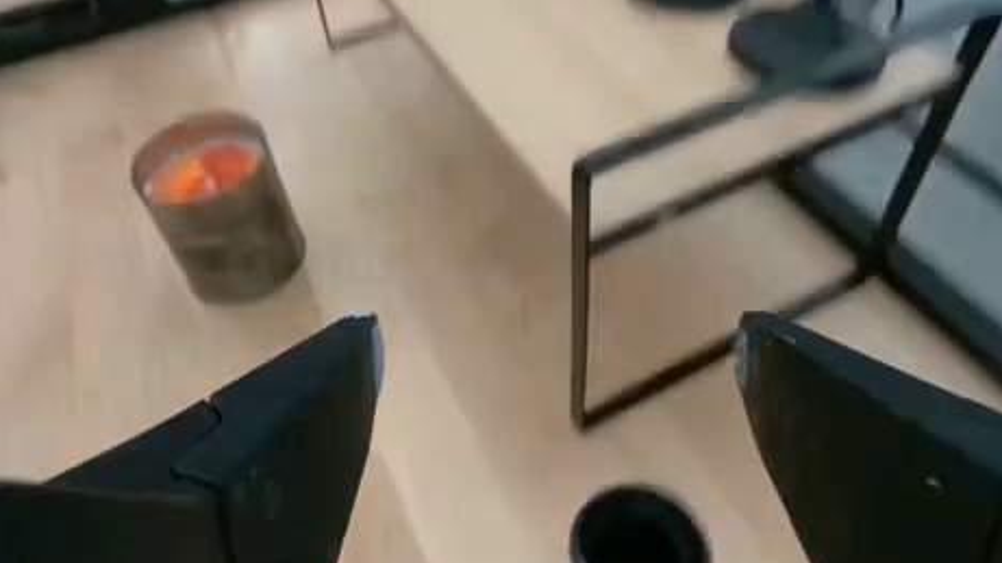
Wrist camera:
Compared with the small cup near (205,174), the glossy black cup near (640,551) sits to the right in the photo.
Toward the small cup near (205,174), the glossy black cup near (640,551) must move in the image in this vertical direction: up.
toward the glossy black cup near (640,551), the camera-relative depth direction for the small cup near (205,174): closer
